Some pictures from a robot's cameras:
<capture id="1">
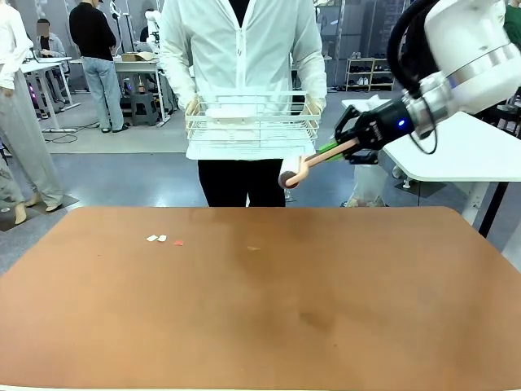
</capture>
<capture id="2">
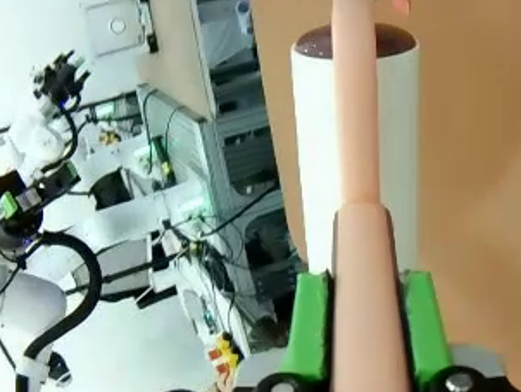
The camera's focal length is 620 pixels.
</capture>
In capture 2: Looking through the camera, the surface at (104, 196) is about 3638 millimeters away.
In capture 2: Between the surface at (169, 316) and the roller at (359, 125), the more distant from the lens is the surface at (169, 316).
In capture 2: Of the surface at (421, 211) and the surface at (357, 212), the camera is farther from the surface at (421, 211).
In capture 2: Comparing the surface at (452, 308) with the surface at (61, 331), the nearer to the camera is the surface at (452, 308).
